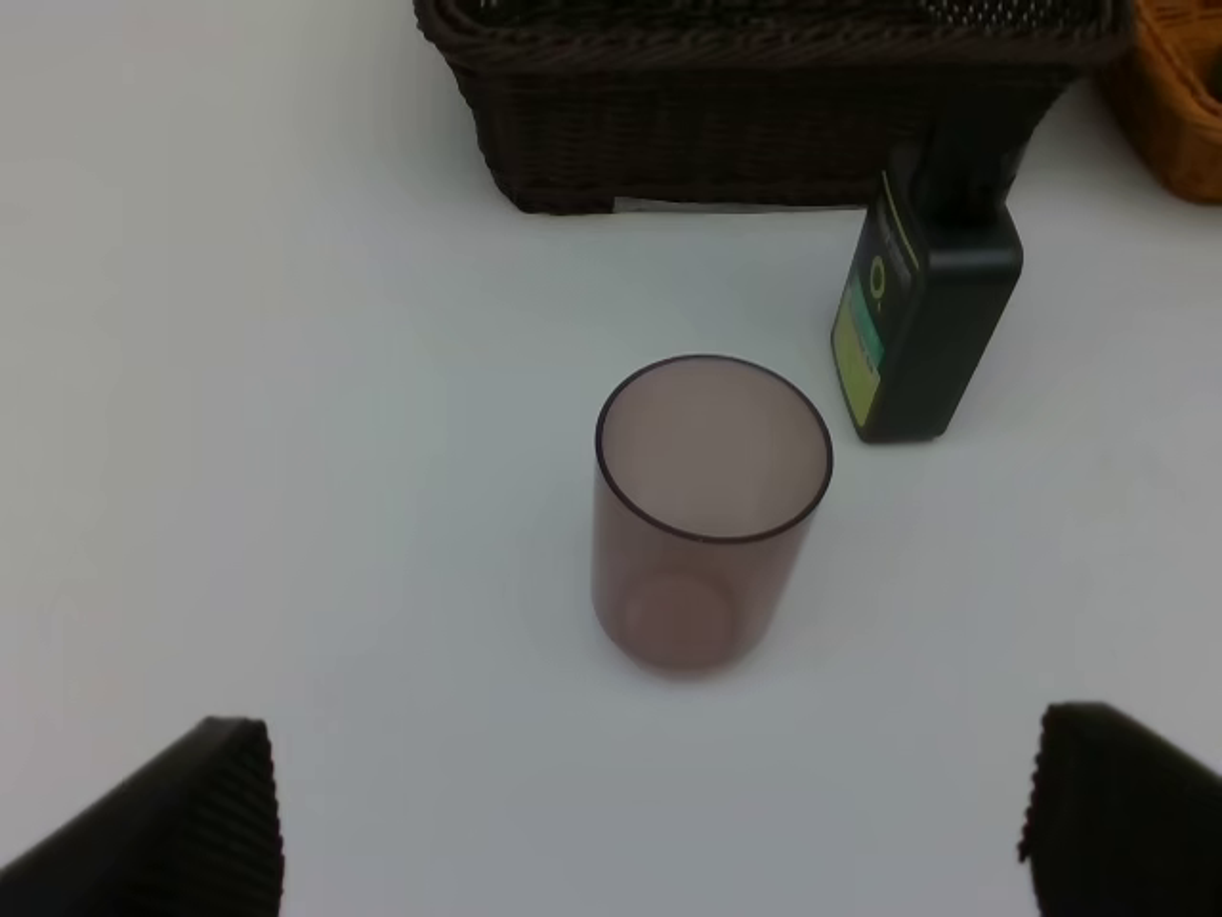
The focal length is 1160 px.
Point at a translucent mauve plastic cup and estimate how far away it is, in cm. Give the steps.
Pixel: (715, 449)
Opposite edges: (708, 668), (716, 356)
Size in the image = √((716 − 708)² + (668 − 356)²) = 312 px
Real size ≈ 10.6 cm
Distance = focal length × real size ÷ size in the image = 1160 × 10.6 ÷ 312 = 39.4 cm
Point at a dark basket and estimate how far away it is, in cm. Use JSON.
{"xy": [604, 100], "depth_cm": 49.1}
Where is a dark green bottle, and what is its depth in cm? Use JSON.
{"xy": [936, 268], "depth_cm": 39.2}
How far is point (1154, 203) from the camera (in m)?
0.596
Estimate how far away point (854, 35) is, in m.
0.455
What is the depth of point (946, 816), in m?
0.378
